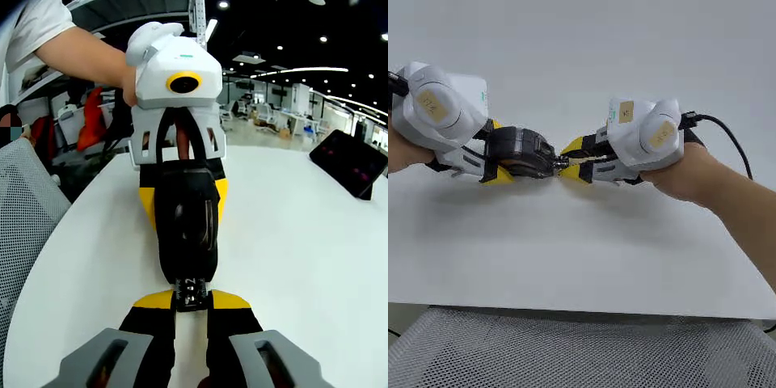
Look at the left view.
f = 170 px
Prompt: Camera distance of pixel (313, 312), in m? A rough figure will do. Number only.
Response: 0.10

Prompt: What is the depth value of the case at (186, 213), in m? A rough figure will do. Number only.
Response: 0.11

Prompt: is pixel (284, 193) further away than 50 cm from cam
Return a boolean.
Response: false

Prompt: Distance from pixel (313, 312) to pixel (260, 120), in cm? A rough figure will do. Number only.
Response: 500

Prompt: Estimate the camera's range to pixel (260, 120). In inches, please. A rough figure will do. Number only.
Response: 167

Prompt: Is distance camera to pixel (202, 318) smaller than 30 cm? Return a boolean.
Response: true

